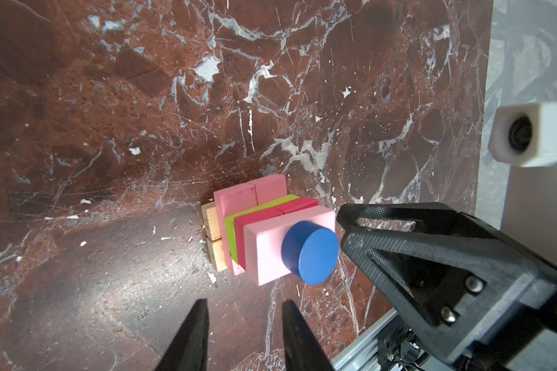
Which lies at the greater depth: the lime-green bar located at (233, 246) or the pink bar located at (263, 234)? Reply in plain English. Looks like the lime-green bar.
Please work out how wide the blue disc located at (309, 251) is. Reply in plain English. Best guess: 1.3 in.
